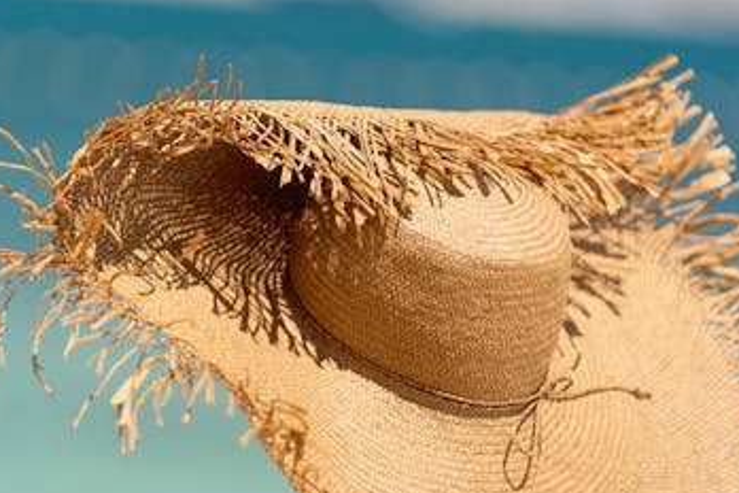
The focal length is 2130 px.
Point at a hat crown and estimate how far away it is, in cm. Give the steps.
Location: (444, 290)
Edges: (291, 277), (565, 298)
Span in the image = sqrt((565 - 291)**2 + (298 - 277)**2) = 275 px
Physical span ~ 17.8 cm
Distance = focal length * physical span / span in the image = 2130 * 17.8 / 275 = 137.9 cm
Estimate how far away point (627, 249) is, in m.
1.687
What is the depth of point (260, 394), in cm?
132.9
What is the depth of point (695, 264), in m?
1.712
